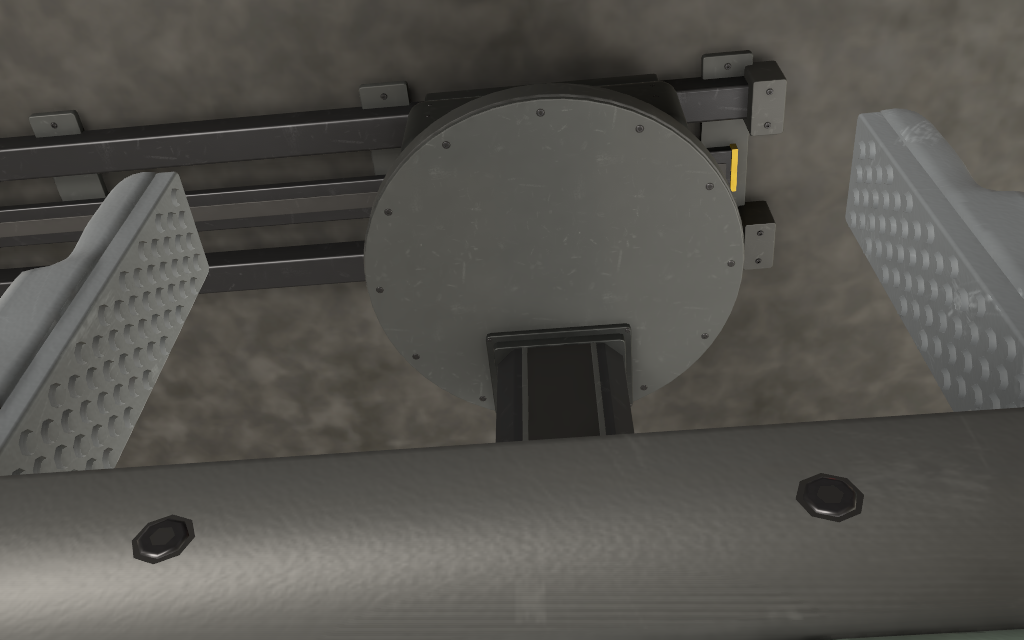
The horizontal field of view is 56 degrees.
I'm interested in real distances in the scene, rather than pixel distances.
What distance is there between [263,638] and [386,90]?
115.0 centimetres

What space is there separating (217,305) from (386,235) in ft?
1.50

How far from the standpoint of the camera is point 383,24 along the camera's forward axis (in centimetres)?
113.1

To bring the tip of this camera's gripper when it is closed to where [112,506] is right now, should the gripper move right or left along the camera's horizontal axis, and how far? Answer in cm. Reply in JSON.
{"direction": "left", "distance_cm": 3.3}

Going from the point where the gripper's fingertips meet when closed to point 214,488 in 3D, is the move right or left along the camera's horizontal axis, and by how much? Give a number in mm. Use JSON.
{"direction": "left", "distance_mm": 25}

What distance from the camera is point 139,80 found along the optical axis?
3.848ft

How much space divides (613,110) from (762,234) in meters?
0.37

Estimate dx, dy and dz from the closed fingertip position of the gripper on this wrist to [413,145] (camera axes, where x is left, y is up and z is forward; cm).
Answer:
(10.1, 15.7, 81.6)

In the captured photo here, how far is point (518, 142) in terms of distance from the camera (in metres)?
0.96

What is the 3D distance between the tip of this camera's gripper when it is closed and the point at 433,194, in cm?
84.1

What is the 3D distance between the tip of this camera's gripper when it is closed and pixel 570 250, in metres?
0.87

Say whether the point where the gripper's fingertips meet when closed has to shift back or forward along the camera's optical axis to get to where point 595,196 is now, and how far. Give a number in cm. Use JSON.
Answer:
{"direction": "forward", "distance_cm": 83.1}

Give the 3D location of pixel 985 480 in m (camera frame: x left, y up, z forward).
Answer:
(-0.035, -0.012, 0.071)

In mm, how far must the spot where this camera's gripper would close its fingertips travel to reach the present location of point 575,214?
851

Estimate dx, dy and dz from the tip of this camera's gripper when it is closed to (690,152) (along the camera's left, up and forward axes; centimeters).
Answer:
(-17.9, 14.7, 80.1)

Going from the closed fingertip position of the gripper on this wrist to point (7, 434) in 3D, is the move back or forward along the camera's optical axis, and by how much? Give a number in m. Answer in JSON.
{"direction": "back", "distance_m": 0.056}

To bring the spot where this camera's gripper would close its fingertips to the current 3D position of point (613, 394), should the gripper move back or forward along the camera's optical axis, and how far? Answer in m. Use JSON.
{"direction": "forward", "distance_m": 0.849}

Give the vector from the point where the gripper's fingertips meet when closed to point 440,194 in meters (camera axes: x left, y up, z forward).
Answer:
(0.075, 0.109, 0.830)

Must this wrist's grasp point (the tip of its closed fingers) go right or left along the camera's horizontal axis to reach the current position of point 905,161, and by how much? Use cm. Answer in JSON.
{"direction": "right", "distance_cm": 5.6}

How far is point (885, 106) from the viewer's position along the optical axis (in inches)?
46.81
